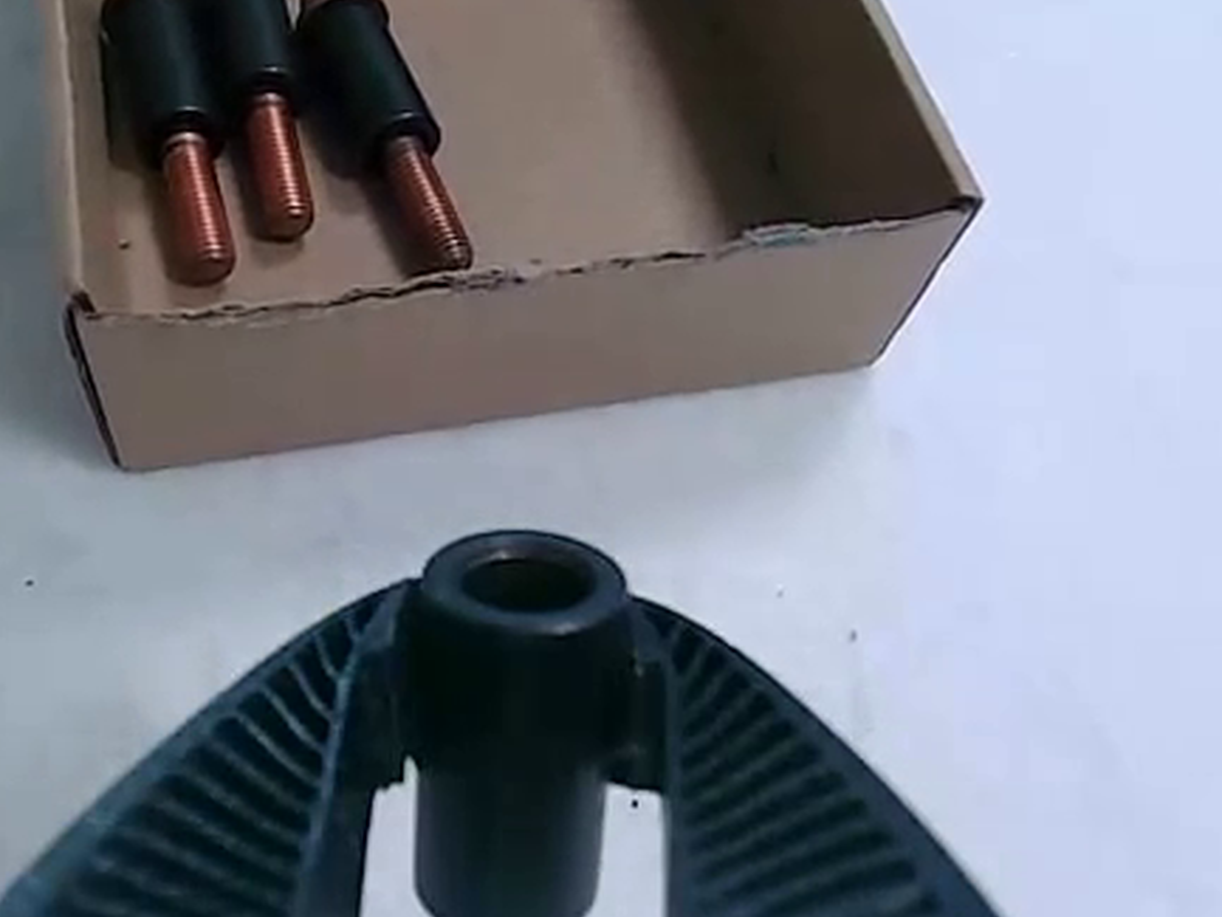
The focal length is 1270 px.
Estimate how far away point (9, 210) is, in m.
0.252
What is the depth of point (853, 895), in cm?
8.8
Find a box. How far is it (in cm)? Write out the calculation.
Pixel: (492, 354)
Opposite edges: (42, 110), (897, 39)
Size in pixels = √((897 - 42)² + (110 - 39)²) = 858 px
Actual size ≈ 15.0 cm
Depth = focal length × actual size / size in pixels = 1270 × 15.0 / 858 = 22.2 cm
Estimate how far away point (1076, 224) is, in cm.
29.0
